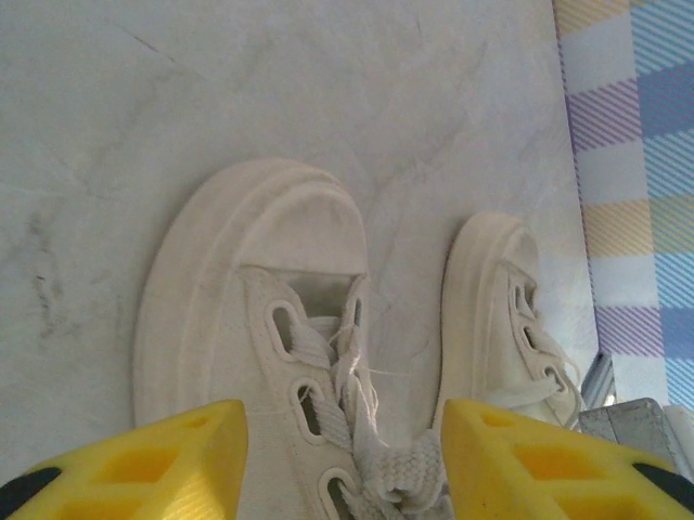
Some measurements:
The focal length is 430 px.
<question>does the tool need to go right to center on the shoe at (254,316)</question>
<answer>no</answer>
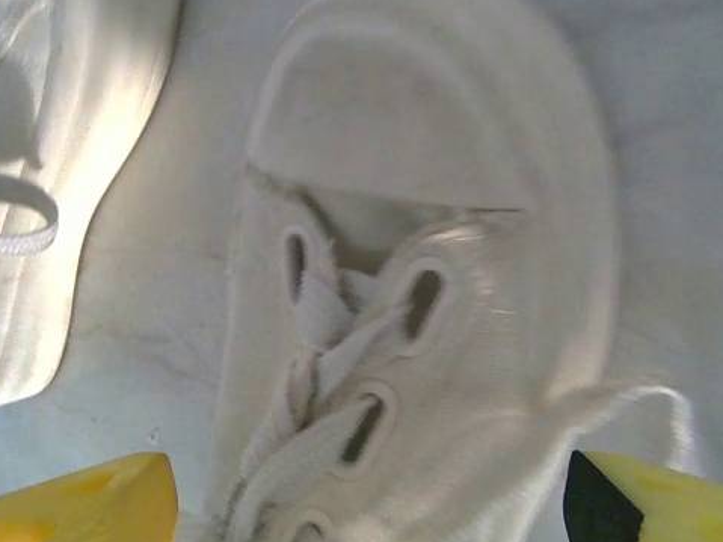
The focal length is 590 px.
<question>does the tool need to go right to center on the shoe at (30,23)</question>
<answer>no</answer>
